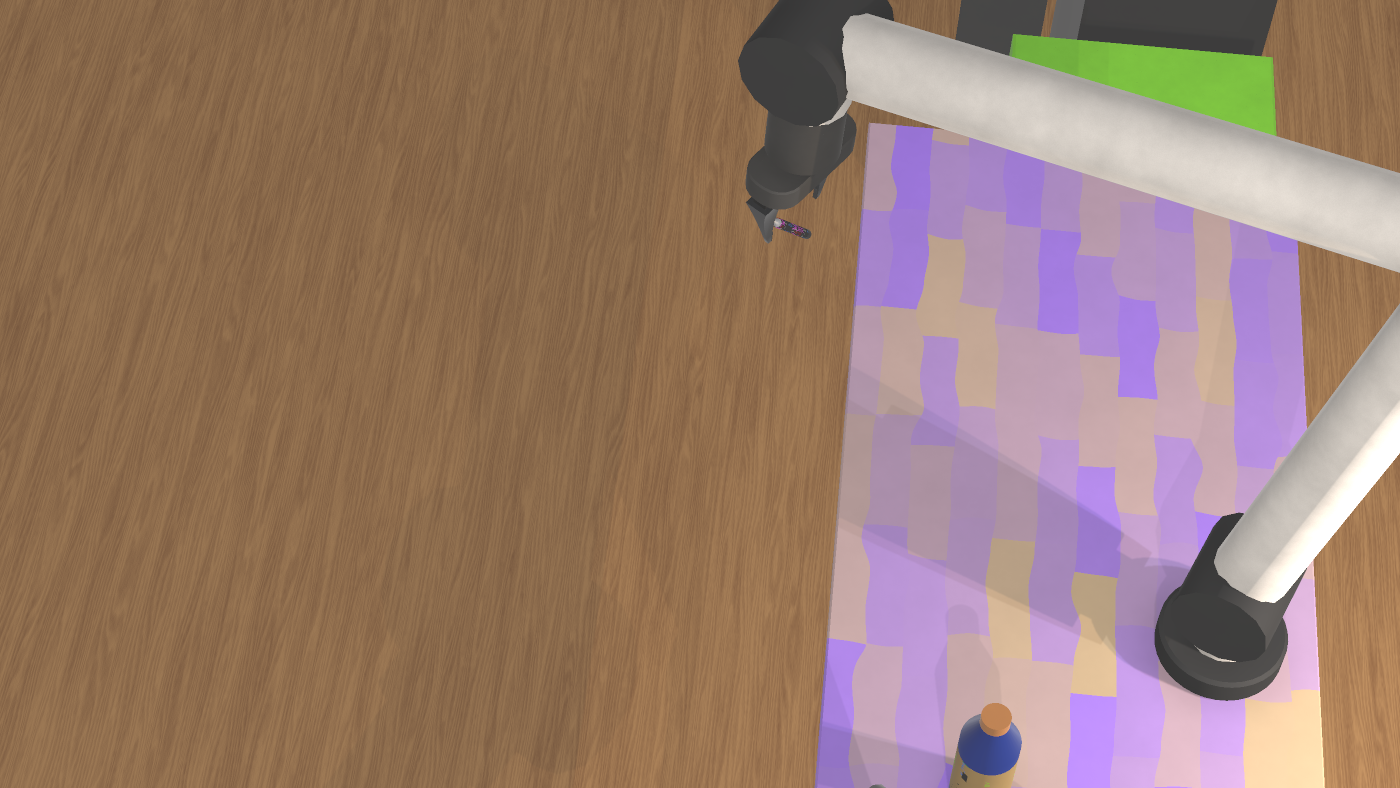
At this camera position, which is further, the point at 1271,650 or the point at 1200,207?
the point at 1271,650

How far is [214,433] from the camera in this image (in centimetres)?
366.9

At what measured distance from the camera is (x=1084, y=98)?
7.435 ft

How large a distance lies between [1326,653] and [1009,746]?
3.593 feet

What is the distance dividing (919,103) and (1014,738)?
65.0cm

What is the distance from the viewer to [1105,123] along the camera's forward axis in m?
2.25

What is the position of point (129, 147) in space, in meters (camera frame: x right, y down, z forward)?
(-0.872, -0.377, 3.982)

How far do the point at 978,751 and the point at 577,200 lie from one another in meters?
1.60

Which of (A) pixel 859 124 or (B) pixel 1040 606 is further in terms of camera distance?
(A) pixel 859 124

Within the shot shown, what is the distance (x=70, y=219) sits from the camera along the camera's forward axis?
3894 mm

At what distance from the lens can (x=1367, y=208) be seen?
2164 mm

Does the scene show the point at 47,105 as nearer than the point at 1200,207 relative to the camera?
No

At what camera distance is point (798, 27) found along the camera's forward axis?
2.34m

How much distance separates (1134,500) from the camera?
2.88 m

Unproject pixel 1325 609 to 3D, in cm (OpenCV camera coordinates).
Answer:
(85.1, 29.3, 354.5)

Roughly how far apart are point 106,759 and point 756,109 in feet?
4.71

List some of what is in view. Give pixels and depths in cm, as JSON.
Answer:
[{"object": "pen", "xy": [792, 228], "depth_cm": 261.6}]

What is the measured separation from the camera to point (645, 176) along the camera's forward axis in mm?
3975
